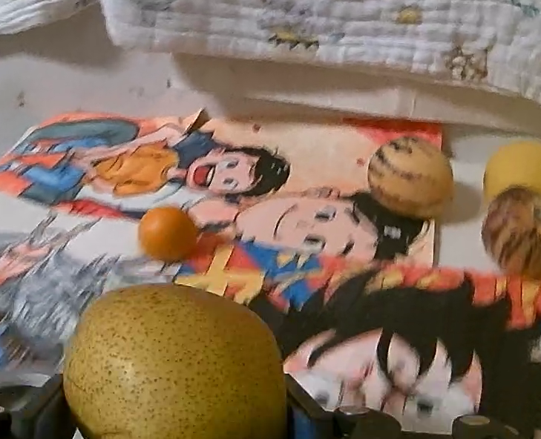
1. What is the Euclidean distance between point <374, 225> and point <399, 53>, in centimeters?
That's roughly 12.4 centimeters.
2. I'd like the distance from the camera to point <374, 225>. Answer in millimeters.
351 millimeters.
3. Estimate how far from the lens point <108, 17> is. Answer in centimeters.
The camera is 38.3 centimeters from point <108, 17>.
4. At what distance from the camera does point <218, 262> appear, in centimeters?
I'd estimate 32.0 centimeters.
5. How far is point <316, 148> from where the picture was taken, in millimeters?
Its depth is about 435 millimeters.
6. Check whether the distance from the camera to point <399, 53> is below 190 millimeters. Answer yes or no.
No
